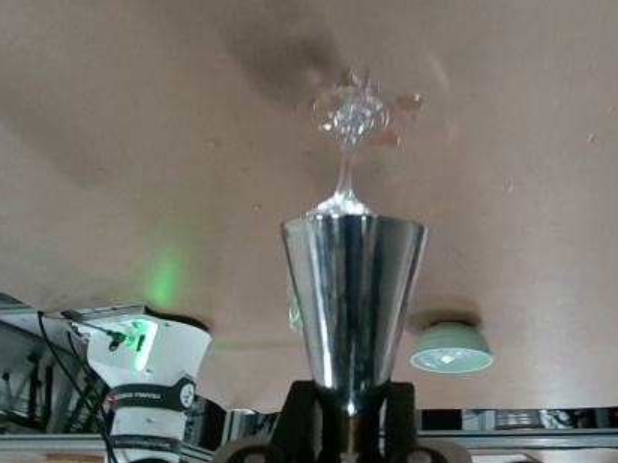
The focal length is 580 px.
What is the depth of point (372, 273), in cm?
14.6
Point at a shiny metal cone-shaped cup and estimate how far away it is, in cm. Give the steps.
Pixel: (354, 264)
Edge pixels: (354, 216), (354, 417)
Size in the image = 417 − 216 = 201 px
Actual size ≈ 5.1 cm
Depth = focal length × actual size ÷ size in the image = 580 × 5.1 ÷ 201 = 14.7 cm
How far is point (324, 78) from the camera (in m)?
0.475
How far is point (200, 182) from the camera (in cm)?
61.2
